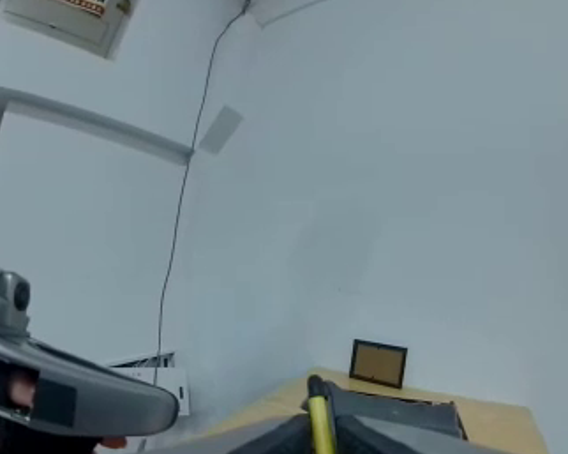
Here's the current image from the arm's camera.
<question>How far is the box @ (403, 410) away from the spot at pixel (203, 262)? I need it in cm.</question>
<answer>They're about 92.0cm apart.</answer>
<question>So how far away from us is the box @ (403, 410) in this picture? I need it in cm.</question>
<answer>Approximately 32.7cm.</answer>
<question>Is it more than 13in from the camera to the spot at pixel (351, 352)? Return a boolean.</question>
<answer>true</answer>
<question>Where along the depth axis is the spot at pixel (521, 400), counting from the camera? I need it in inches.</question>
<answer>Somewhere near 15.1in.</answer>
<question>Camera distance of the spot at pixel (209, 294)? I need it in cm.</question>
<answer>Approximately 103.0cm.</answer>
